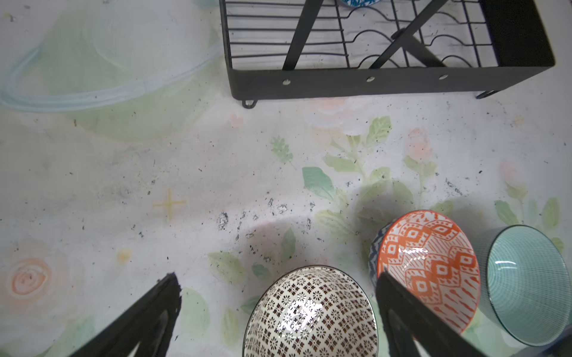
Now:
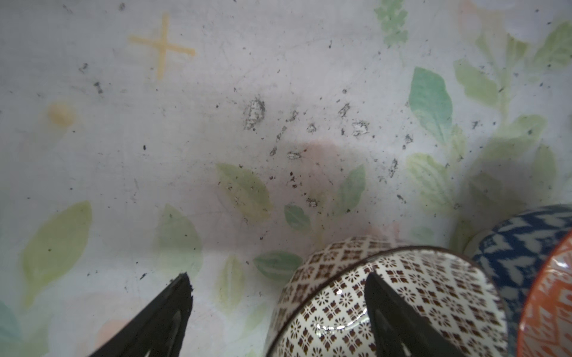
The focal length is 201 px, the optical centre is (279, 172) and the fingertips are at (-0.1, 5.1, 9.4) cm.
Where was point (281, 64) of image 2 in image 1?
[230, 191]
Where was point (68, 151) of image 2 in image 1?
[128, 273]
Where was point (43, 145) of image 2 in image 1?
[115, 274]
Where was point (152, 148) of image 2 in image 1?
[171, 257]
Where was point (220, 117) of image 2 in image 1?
[204, 228]
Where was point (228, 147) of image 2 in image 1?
[212, 243]
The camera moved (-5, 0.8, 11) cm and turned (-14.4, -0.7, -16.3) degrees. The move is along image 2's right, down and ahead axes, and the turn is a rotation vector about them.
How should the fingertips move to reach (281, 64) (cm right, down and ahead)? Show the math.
In image 1: (230, 191)
Lens distortion: small, but non-square pixels can throw off triangulation
Depth ≈ 12.1 cm
Right of the camera ≈ 0.1 cm
Down from the camera ≈ -6.0 cm
From the fingertips = (right, down, depth) − fingertips = (0.1, -6.0, 12.1) − (-0.1, 5.1, 9.4) = (0.2, -11.1, 2.7) cm
Is that point where the fingertips would close? no
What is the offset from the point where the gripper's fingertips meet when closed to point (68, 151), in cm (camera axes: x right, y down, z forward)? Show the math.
In image 1: (128, 273)
Lens distortion: small
Corrected for the turn = (128, 273) rotated by (14.4, 0.7, 16.3) degrees = (127, 174)
Disparity in x = 127 − 68 = 59 px
Pixels from centre = 127 − 279 = -152 px
Depth = (focal length × move right − pixels from centre × move ahead) / disparity = (201 × (-5) − (-152) × 11) / 59 = (-1005 − (-1672)) / 59 = 667 / 59 = 11.3 cm
Right of the camera = (x − centre x) × depth / focal length = (68 − 279) × 11.3 / 201 = -11.9 cm
Down from the camera = (y − centre y) × depth / focal length = (151 − 172) × 11.3 / 201 = -1.2 cm
From the fingertips = (right, down, depth) − fingertips = (-11.9, -1.2, 11.3) − (-0.1, 5.1, 9.4) = (-11.8, -6.3, 1.9) cm
Is that point where the fingertips would close? no
